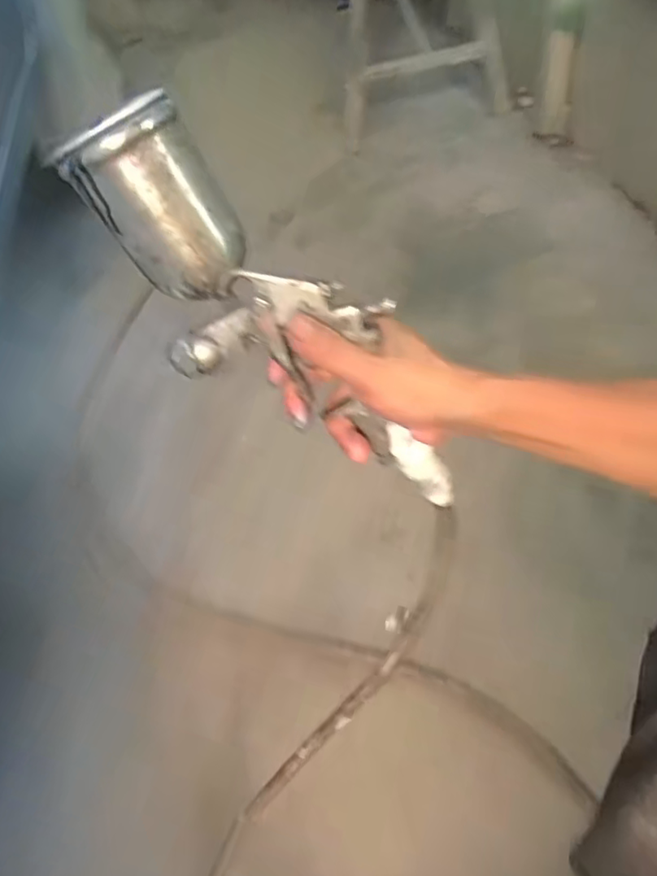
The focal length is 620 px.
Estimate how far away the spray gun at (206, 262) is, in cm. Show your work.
Edge pixels: (62, 144), (453, 504)
Physical size ~ 35.0 cm
Apparent size = sqrt((453 - 62)**2 + (504 - 144)**2) = 531 px
Distance = focal length * physical size / apparent size = 620 * 35.0 / 531 = 40.9 cm
